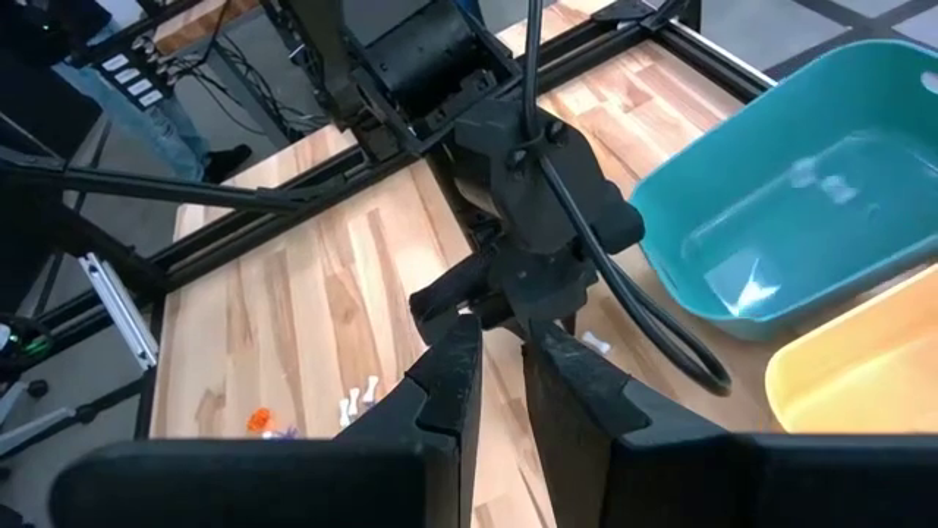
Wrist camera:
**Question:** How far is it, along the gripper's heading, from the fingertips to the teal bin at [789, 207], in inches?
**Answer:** about 11.7 inches

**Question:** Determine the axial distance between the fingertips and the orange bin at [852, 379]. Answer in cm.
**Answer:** about 17.2 centimeters

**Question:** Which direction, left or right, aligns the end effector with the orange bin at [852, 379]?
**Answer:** right

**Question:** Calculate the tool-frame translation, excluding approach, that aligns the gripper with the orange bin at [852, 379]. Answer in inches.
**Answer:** 9.8 inches right, then 5.1 inches down

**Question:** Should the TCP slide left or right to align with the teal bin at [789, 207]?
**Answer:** right

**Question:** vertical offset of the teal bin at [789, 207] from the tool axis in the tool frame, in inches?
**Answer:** 1.7 inches down

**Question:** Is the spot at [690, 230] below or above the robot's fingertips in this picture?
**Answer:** above

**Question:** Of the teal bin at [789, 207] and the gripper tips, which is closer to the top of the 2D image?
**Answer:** the teal bin at [789, 207]

